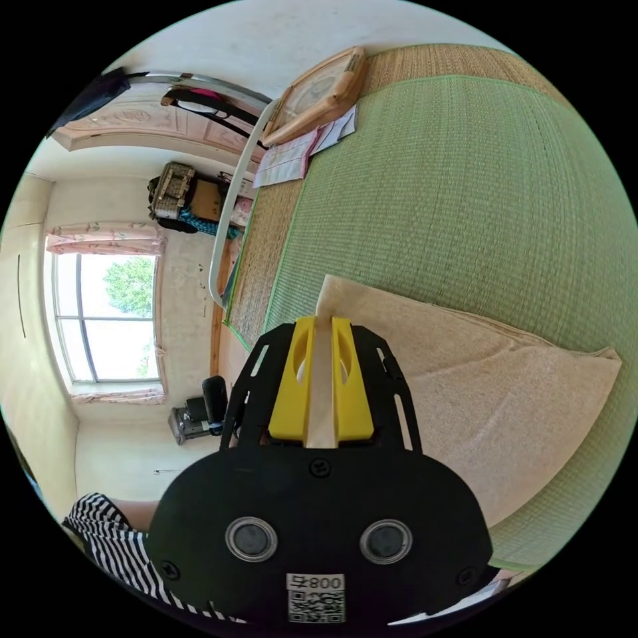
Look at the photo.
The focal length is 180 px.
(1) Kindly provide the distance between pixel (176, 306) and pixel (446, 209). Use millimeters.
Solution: 2908 mm.
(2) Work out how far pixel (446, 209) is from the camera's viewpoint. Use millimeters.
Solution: 166 mm.
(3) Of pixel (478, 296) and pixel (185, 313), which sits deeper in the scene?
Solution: Pixel (185, 313).
